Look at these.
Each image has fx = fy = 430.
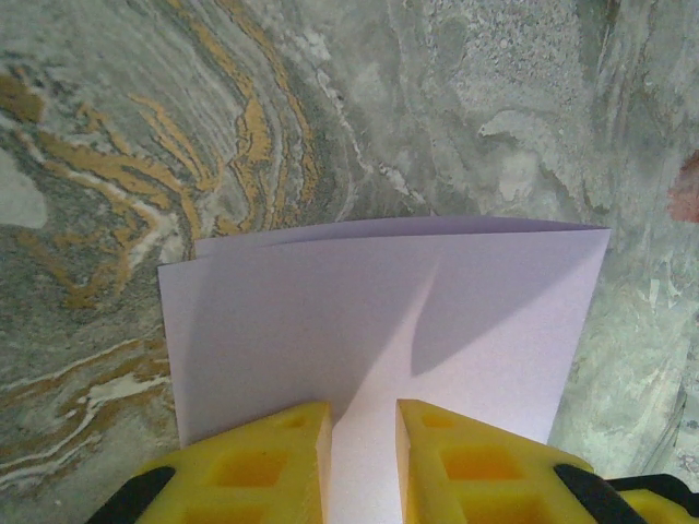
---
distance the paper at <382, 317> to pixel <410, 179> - 32mm
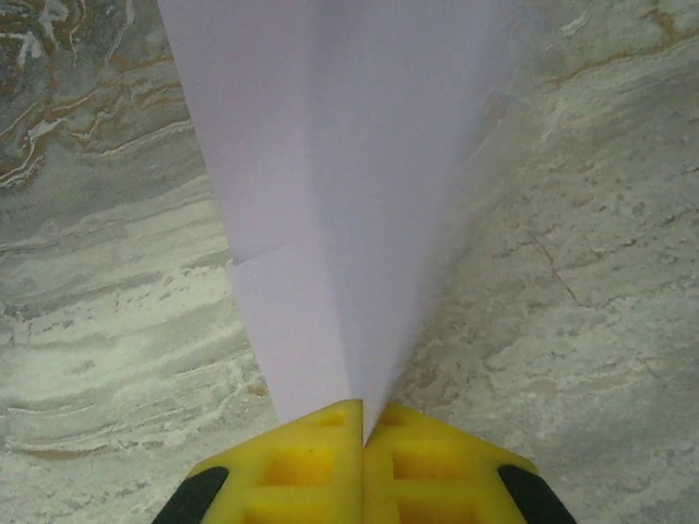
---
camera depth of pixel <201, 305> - 111mm
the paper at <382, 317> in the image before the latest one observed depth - 98mm
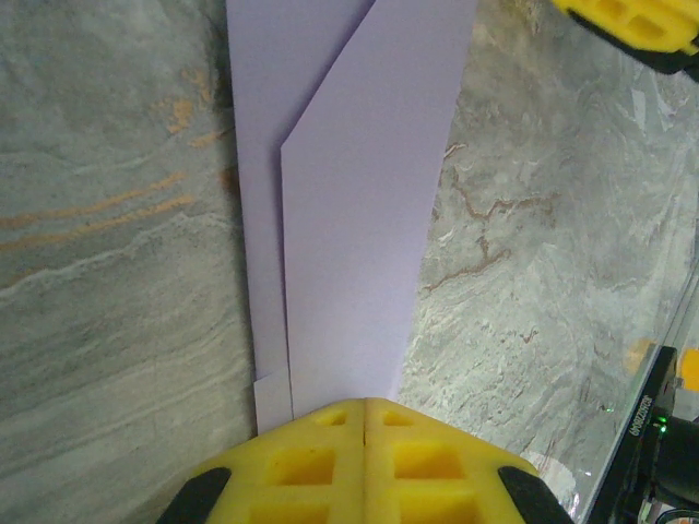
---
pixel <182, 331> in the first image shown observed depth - 69mm
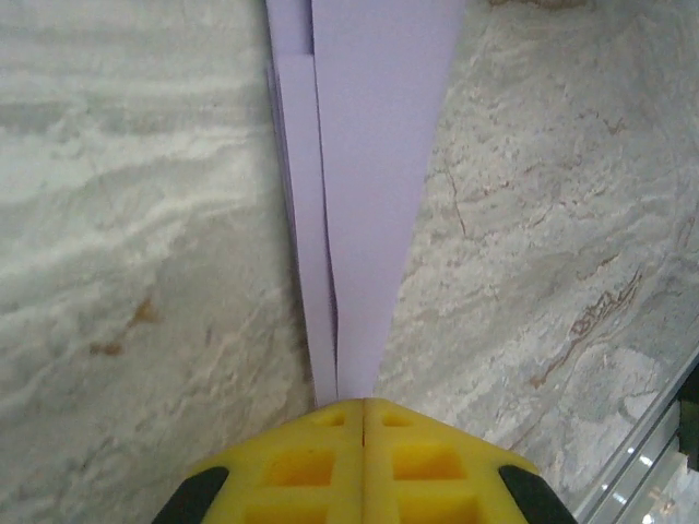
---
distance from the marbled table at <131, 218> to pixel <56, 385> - 28mm
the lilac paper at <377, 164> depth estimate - 88mm
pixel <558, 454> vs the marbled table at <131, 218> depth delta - 100mm
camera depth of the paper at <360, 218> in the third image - 89mm
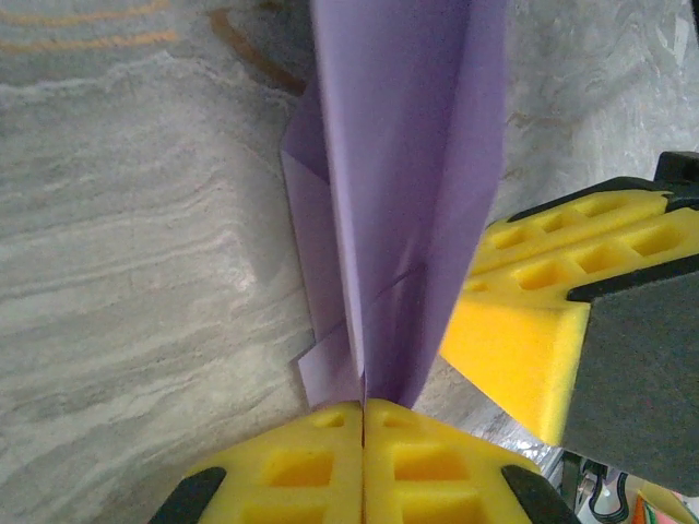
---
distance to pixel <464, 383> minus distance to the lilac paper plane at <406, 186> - 51mm
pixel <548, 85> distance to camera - 135mm
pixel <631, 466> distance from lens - 93mm
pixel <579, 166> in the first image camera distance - 165mm
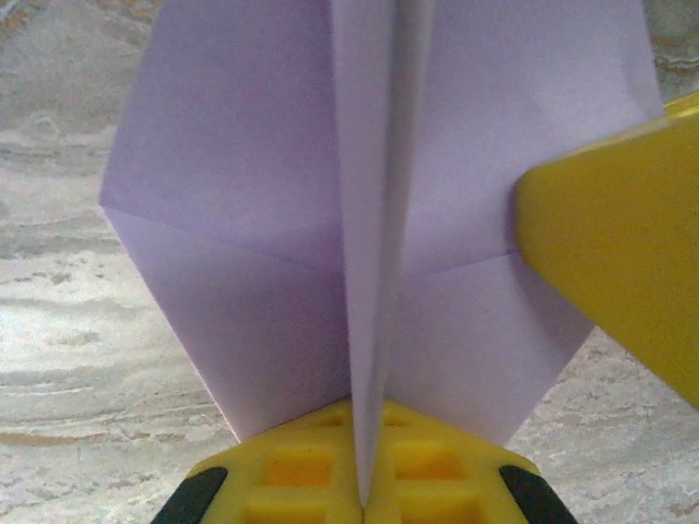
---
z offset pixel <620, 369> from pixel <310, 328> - 28mm
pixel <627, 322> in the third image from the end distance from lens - 178mm
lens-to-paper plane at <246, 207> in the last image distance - 78mm
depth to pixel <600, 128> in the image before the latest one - 174mm
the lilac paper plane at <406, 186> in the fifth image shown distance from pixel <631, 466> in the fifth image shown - 79mm
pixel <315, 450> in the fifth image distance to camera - 71mm
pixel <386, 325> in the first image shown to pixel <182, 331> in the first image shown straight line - 47mm
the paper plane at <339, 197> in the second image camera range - 107mm
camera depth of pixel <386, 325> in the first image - 100mm
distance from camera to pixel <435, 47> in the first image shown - 96mm
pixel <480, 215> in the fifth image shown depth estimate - 106mm
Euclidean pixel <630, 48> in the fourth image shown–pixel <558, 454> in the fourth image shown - 148mm
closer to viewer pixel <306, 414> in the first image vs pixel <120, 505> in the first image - pixel <120, 505> in the first image
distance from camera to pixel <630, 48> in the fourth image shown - 138mm
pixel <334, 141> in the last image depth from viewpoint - 77mm
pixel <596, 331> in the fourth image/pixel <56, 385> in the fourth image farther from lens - pixel <596, 331> in the fourth image
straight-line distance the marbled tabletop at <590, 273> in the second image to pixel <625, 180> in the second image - 24mm
